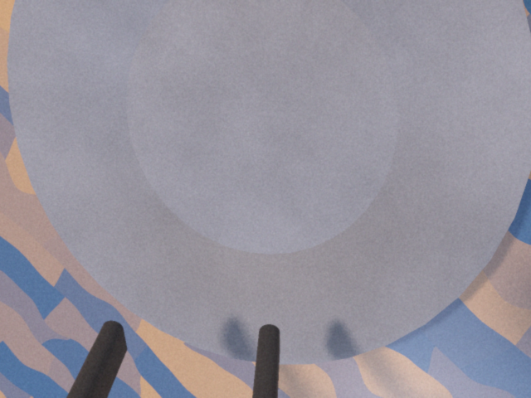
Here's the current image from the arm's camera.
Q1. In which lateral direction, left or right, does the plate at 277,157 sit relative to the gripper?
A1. Right, as far as I can tell.

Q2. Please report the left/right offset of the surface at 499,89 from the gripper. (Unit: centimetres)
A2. 8 cm right or so.

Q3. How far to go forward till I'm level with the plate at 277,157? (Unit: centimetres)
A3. Roughly 6 cm ahead of the tips.

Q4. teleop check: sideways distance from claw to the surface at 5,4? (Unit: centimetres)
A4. It's 8 cm left.

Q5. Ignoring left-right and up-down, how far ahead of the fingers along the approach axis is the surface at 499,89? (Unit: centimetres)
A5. About 3 cm, forward only.

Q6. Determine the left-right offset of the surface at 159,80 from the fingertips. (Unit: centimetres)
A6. Approximately 2 cm left.

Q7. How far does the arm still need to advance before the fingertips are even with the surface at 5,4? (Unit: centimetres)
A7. Something like 9 cm.

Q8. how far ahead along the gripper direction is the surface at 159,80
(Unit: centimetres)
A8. 7 cm more.

